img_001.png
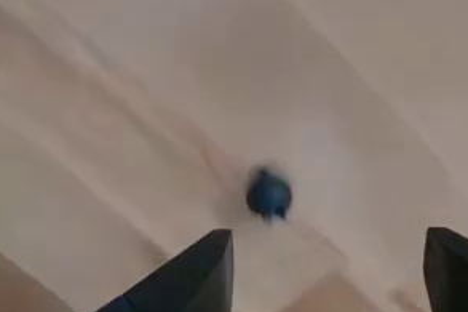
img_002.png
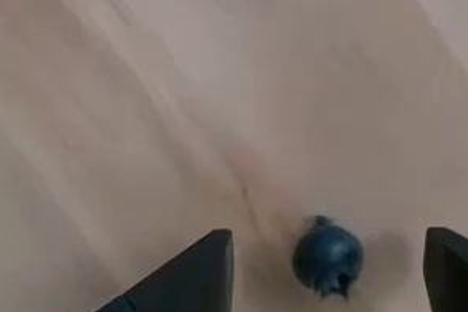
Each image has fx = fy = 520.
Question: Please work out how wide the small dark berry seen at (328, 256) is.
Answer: 1.5 centimeters

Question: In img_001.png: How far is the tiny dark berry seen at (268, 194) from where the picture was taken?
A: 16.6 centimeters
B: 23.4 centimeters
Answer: A

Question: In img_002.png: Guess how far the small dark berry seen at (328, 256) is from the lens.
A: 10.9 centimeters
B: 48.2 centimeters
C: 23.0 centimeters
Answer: A

